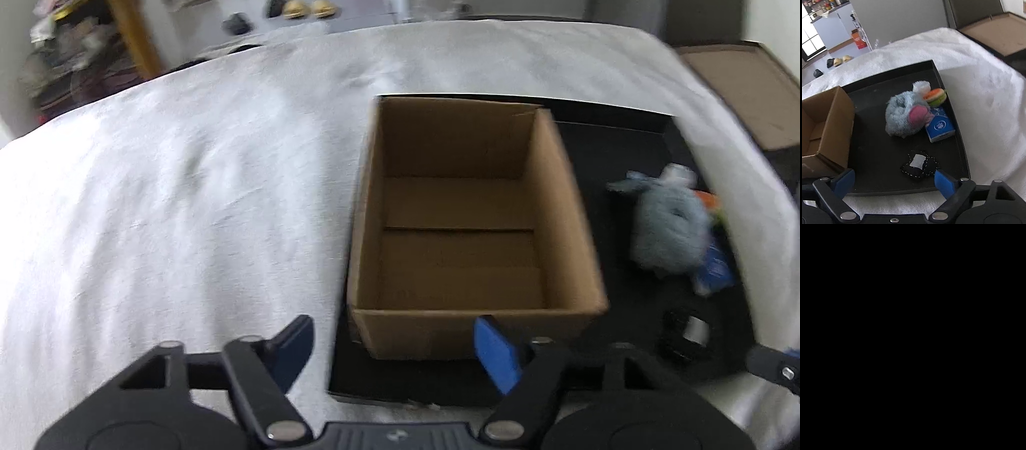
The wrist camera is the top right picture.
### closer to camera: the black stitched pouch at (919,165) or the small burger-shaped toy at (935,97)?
The black stitched pouch.

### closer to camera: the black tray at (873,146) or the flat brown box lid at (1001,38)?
The black tray.

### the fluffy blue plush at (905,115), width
Approx. 87 millimeters.

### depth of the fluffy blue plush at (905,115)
Approx. 265 millimeters.

